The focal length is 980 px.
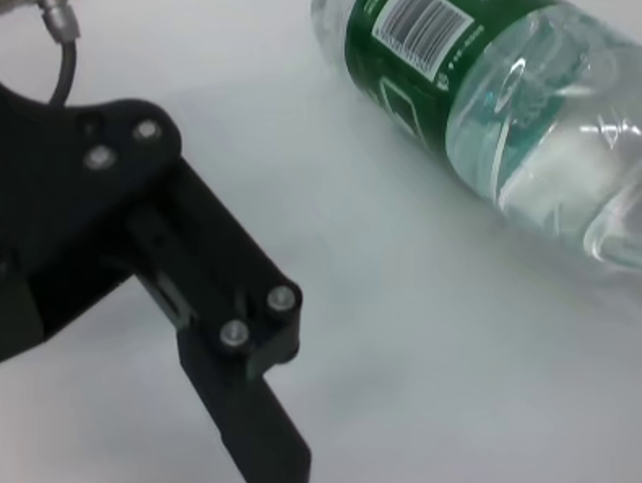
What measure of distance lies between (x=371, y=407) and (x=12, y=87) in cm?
21.9

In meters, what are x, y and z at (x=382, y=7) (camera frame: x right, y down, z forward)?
(0.019, -0.071, 0.296)

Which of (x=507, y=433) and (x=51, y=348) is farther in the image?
(x=51, y=348)

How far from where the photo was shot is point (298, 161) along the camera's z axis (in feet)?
1.089

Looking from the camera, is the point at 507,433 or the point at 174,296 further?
the point at 507,433

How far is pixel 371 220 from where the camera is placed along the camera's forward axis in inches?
12.10

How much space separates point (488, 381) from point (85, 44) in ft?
0.764

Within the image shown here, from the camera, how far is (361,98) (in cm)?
34.5

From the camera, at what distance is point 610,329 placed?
26.2cm

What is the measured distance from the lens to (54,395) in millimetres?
293

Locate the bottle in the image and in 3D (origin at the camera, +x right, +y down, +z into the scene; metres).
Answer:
(561, 145), at (0.062, -0.025, 0.251)

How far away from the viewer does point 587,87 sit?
252 mm

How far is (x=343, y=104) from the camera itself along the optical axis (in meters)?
0.346

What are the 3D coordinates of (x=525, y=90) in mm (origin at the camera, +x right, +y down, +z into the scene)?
(54, -40, 258)

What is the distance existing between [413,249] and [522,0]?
0.079 meters

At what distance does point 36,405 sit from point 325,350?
0.085 metres

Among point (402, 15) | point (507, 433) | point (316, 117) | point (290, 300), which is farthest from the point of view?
point (316, 117)

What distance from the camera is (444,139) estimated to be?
279mm
